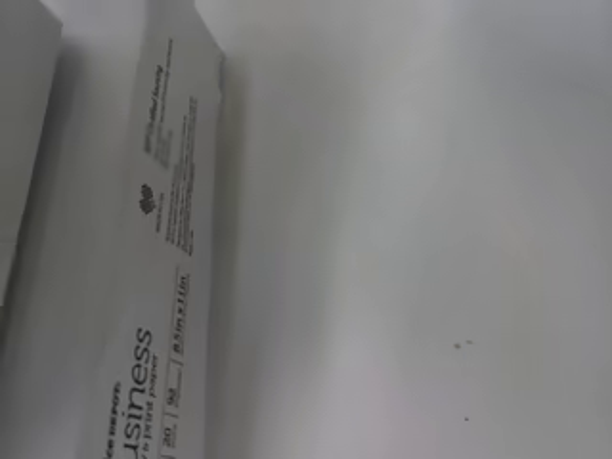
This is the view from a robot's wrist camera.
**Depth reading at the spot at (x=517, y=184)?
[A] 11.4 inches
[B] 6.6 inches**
[B]

